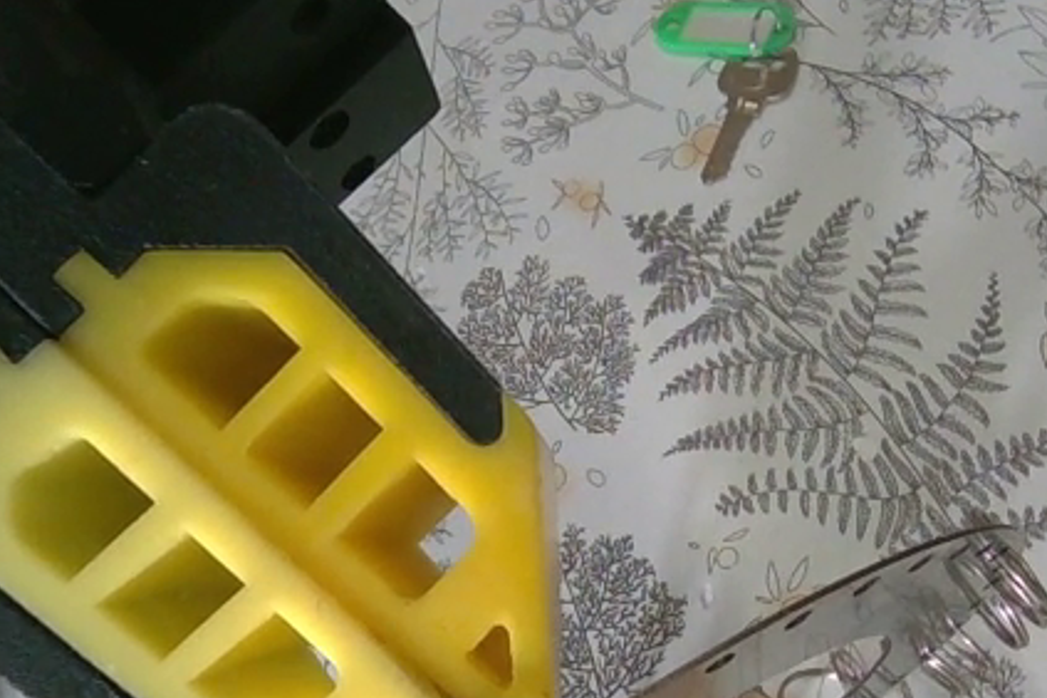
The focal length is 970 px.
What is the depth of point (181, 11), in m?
0.105
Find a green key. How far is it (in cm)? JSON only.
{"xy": [723, 33], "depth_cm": 32.5}
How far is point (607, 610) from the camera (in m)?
0.266
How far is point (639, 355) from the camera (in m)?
0.292
